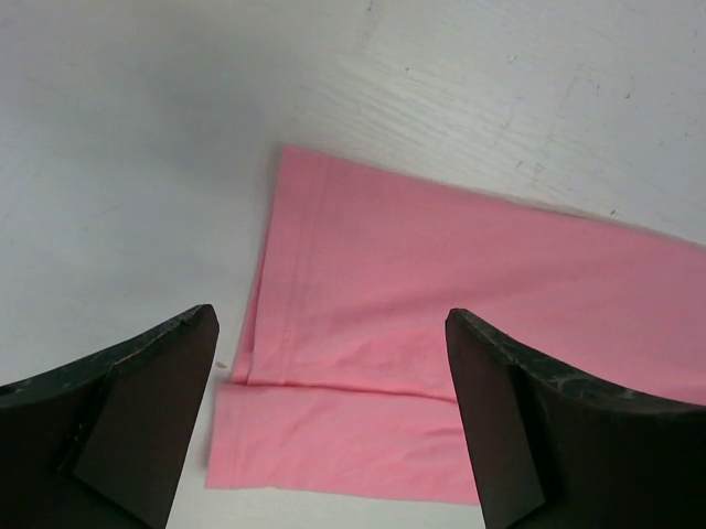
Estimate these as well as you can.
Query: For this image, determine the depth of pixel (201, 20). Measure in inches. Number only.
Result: 7.7
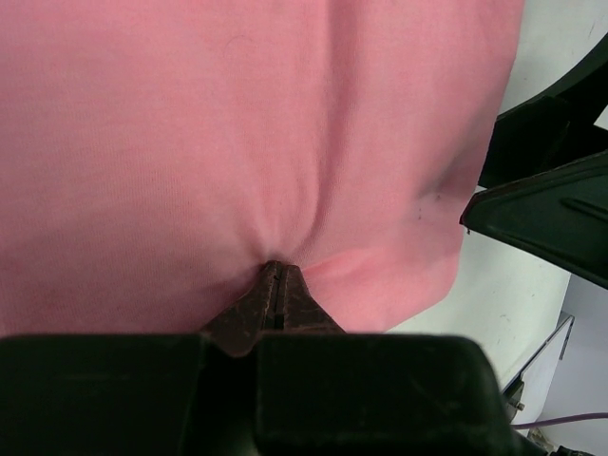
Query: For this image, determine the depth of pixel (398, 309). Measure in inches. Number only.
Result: 7.6
